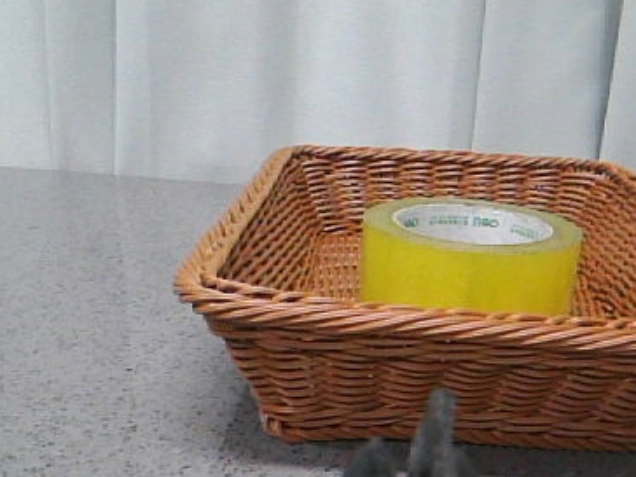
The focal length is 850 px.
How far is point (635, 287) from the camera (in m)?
0.465
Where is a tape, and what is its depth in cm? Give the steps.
Pixel: (434, 252)
Edges: (364, 247), (577, 260)
Size in pixels = sqrt((577 - 364)**2 + (260 - 247)**2) = 213 px
True size ~ 10.3 cm
Depth = focal length * true size / size in pixels = 850 * 10.3 / 213 = 41.1 cm
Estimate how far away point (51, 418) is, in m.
0.344
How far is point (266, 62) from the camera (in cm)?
74.7
